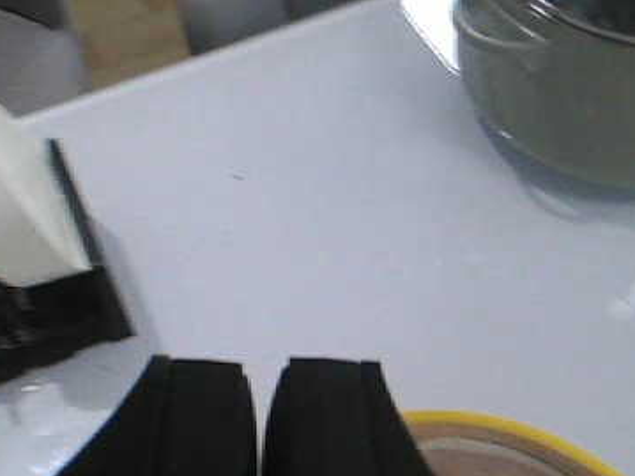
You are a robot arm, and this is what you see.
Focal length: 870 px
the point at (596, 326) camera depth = 58 centimetres
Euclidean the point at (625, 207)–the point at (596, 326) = 10 centimetres
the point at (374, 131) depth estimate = 68 centimetres
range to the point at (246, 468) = 9 centimetres
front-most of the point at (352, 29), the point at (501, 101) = the point at (501, 101)
